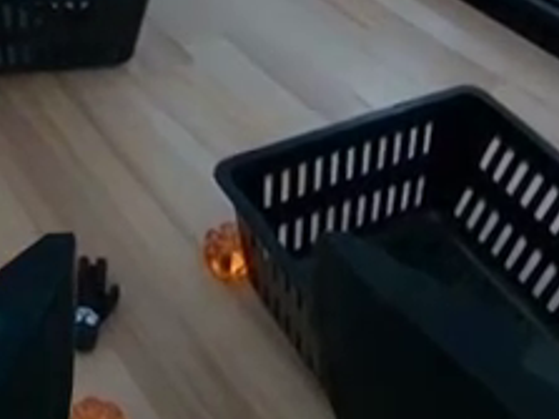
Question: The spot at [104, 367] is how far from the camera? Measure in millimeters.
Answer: 274

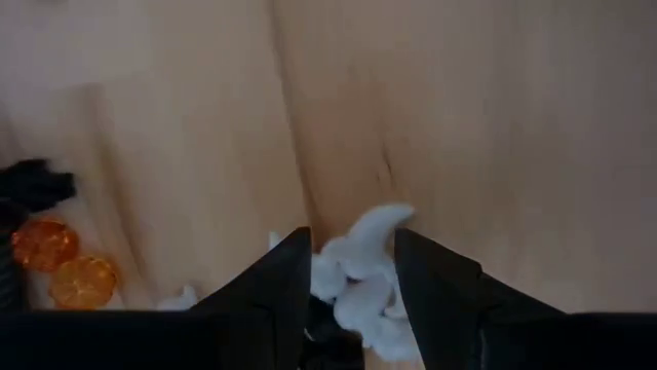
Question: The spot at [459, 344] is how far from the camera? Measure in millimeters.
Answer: 68

